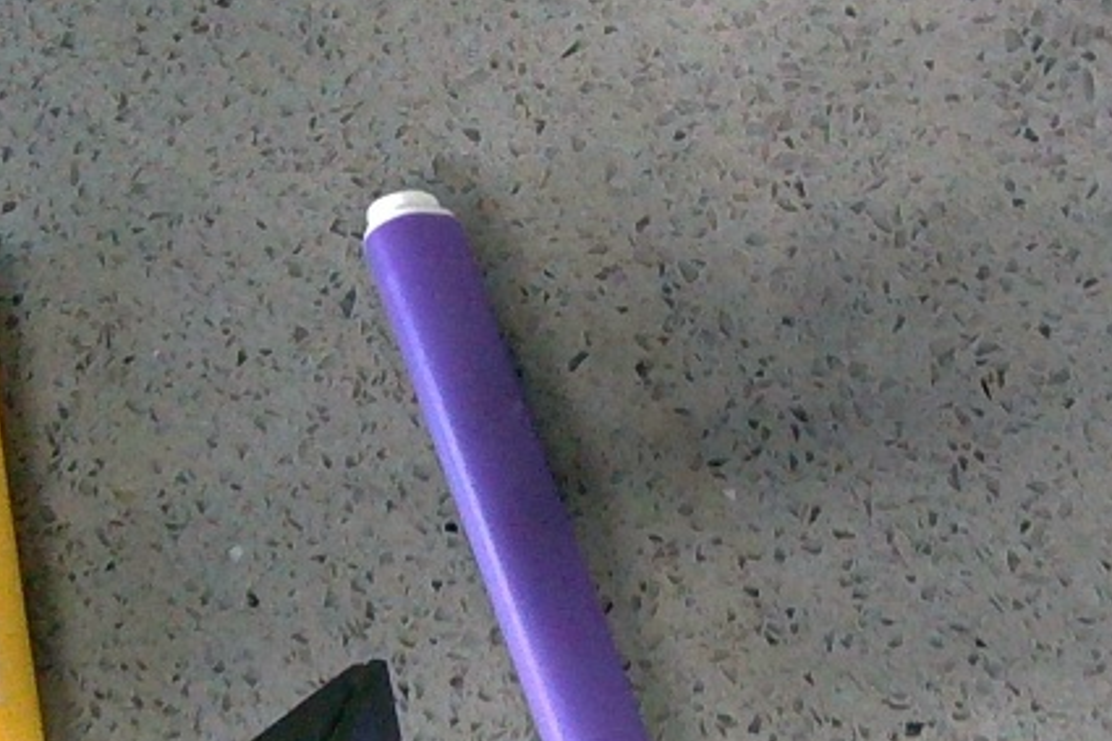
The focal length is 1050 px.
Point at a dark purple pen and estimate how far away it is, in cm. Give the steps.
Pixel: (516, 524)
Endpoints: (502, 629), (596, 595)
Span in pixels = √((596 − 502)² + (629 − 595)²) = 100 px
True span ≈ 1.5 cm
Distance from the camera = focal length × true span ÷ span in pixels = 1050 × 1.5 ÷ 100 = 15.8 cm
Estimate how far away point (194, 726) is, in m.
0.168
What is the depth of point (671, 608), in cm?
16.1
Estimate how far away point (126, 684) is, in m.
0.169
